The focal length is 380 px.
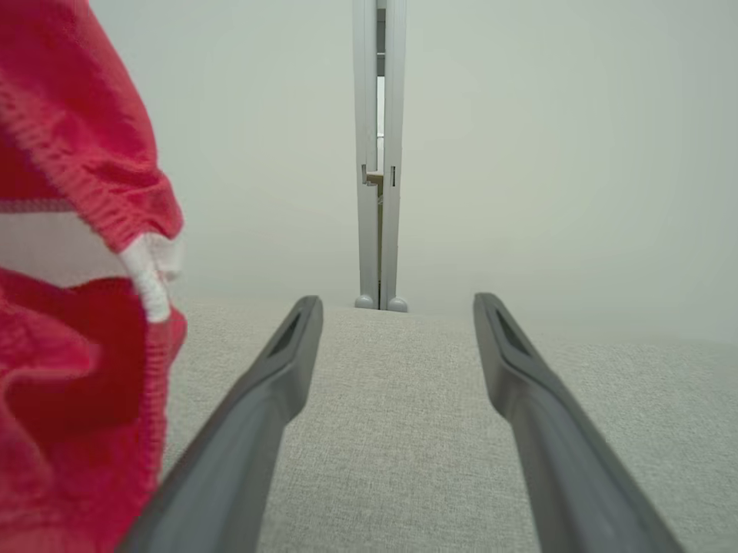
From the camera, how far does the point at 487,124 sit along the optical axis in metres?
0.611

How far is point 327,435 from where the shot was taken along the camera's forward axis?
0.913ft

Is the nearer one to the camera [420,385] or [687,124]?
[420,385]

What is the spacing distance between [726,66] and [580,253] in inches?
13.08

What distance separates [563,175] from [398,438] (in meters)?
0.534

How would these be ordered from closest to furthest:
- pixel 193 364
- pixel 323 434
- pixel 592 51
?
pixel 323 434
pixel 193 364
pixel 592 51

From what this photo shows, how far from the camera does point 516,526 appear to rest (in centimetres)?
21.7

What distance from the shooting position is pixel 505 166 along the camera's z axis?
628 millimetres

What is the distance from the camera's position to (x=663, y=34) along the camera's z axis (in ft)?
1.666

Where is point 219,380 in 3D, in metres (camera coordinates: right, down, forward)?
(-0.129, 0.091, 0.335)

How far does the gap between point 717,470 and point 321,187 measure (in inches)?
25.61

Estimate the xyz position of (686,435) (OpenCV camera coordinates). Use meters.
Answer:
(0.244, 0.122, 0.276)

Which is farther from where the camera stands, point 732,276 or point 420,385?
point 732,276

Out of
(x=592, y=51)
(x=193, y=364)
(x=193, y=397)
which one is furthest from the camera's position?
(x=592, y=51)

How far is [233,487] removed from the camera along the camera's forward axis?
0.204ft

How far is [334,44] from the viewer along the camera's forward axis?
0.619 m

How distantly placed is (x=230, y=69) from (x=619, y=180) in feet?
2.264

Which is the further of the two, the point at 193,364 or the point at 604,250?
the point at 604,250

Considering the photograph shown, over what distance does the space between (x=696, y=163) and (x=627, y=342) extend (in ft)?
1.211

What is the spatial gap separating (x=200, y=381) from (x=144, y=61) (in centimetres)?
67.1

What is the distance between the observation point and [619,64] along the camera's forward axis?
1.756 ft

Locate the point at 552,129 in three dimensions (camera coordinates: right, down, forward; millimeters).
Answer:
(293, -235, 591)

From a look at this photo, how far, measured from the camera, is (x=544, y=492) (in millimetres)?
62
